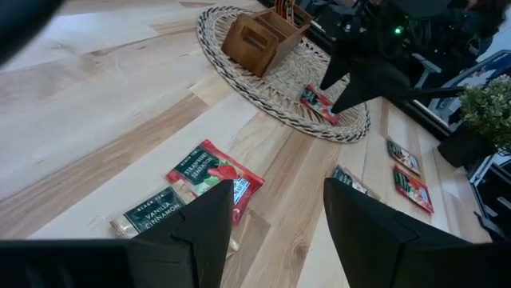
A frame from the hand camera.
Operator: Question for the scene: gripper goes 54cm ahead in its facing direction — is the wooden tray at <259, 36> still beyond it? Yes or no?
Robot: No
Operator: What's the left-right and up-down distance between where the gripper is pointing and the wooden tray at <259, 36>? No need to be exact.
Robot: 1cm left and 8cm up, roughly.
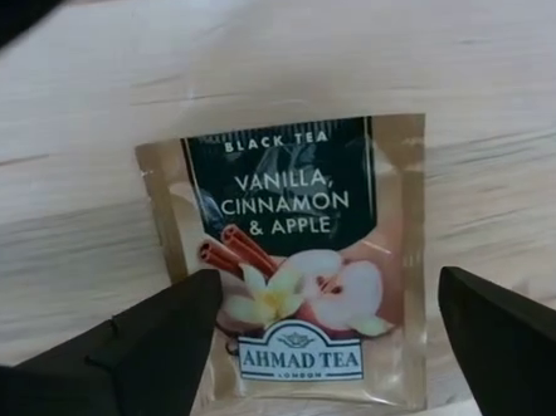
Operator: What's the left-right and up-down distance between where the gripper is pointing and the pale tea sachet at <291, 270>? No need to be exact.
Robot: 1cm left and 1cm up, roughly.
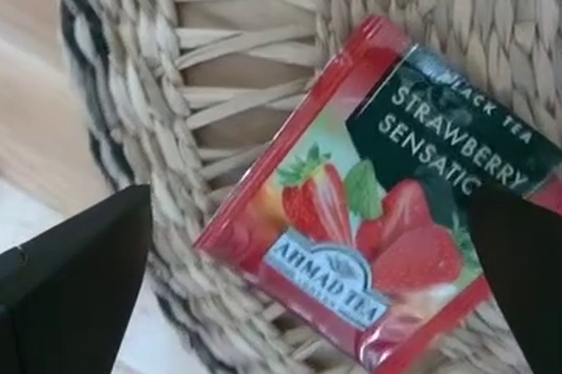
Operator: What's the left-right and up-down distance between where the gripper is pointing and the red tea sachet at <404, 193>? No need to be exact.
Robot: 2cm right and 0cm up, roughly.
